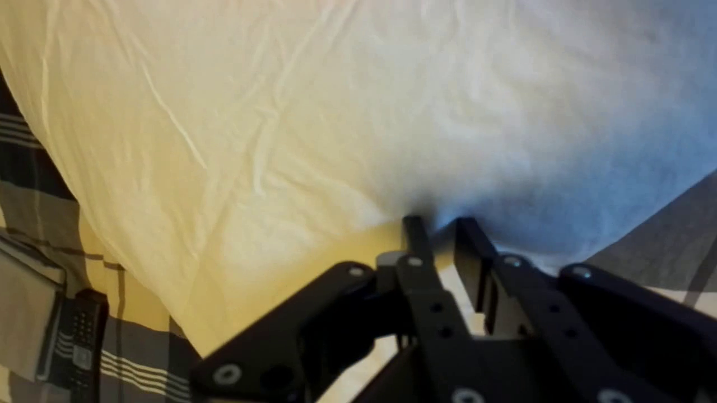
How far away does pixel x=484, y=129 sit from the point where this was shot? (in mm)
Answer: roughly 150 millimetres
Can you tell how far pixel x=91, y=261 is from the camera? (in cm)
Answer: roughly 58.9 centimetres
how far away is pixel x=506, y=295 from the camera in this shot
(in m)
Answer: roughly 0.111 metres
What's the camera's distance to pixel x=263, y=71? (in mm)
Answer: roughly 172 millimetres
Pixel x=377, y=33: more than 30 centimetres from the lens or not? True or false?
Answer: false
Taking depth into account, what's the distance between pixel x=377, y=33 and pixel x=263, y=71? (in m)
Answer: roughly 0.052 metres
